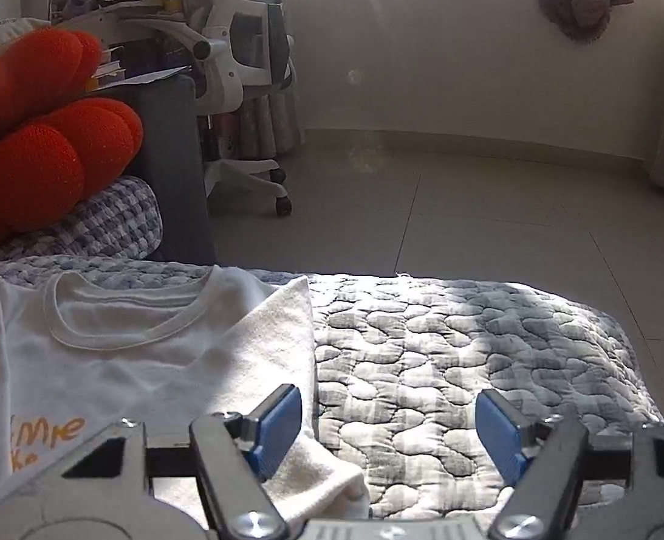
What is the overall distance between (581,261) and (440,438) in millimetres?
1155

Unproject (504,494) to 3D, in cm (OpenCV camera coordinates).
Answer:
(7.3, 9.8, 16.9)

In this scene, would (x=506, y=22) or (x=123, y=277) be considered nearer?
(x=123, y=277)

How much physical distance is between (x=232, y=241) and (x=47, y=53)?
90.3 centimetres

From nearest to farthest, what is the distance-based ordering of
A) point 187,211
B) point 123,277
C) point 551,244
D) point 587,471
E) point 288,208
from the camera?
point 587,471
point 123,277
point 187,211
point 551,244
point 288,208

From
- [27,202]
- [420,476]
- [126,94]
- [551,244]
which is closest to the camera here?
[420,476]

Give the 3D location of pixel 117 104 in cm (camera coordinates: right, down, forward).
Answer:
(-32.7, -24.5, 59.2)

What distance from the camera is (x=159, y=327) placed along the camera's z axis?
0.271 metres

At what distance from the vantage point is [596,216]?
1414mm

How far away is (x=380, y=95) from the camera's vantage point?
79.80 inches

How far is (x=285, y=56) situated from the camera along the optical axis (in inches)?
51.58

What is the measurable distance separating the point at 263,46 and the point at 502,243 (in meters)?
0.926

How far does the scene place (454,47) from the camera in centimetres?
181.5

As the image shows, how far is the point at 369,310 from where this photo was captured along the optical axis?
0.294m

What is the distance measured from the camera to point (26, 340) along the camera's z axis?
272mm

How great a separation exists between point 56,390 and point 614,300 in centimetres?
114.3

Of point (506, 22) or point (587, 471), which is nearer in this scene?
point (587, 471)

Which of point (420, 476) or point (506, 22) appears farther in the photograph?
point (506, 22)

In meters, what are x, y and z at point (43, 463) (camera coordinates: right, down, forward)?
(-0.153, 0.096, 0.183)

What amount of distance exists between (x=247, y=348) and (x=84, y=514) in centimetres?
19.1

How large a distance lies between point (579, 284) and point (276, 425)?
1.140 metres

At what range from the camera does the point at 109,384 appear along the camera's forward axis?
0.774ft

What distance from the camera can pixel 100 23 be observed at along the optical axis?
40.56 inches
